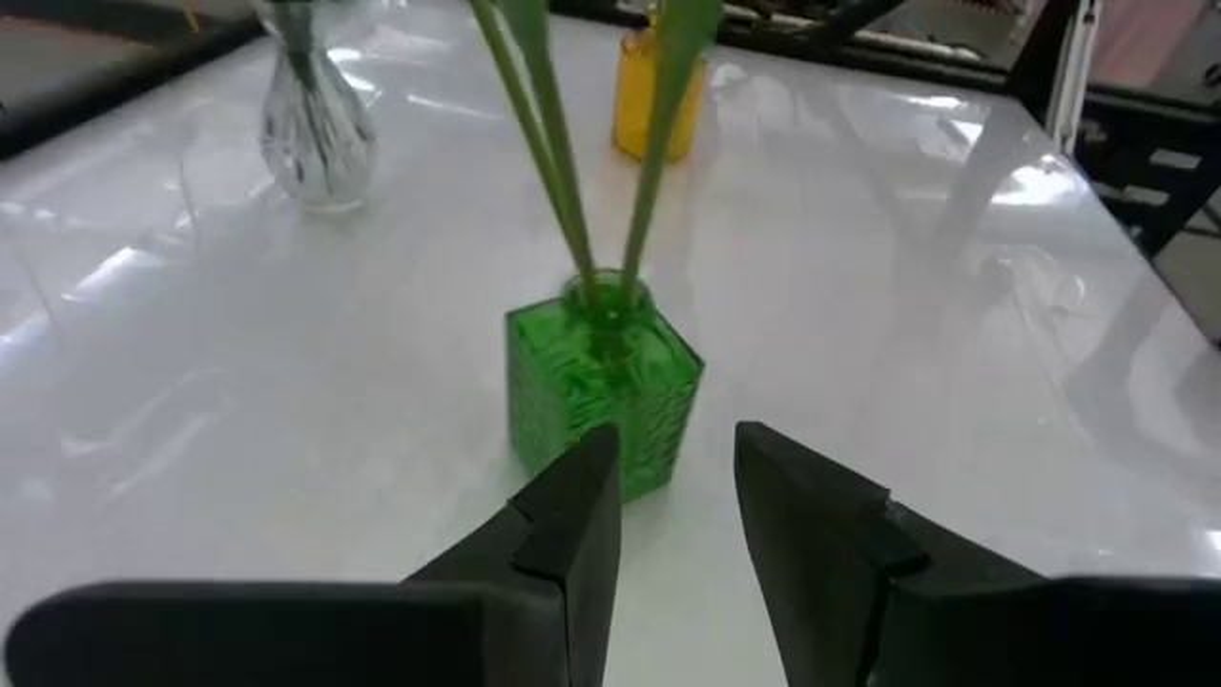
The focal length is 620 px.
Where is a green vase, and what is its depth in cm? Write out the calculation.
Position in the image: (607, 369)
Endpoints: (507, 354), (690, 406)
Span in the image = √((690 − 507)² + (406 − 354)²) = 190 px
True span ≈ 6.6 cm
Distance from the camera = focal length × true span ÷ span in the image = 620 × 6.6 ÷ 190 = 21.5 cm
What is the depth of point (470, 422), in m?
0.27
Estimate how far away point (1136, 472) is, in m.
0.29
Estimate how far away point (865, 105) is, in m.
0.59
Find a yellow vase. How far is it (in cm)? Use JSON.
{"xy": [638, 54], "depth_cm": 42.1}
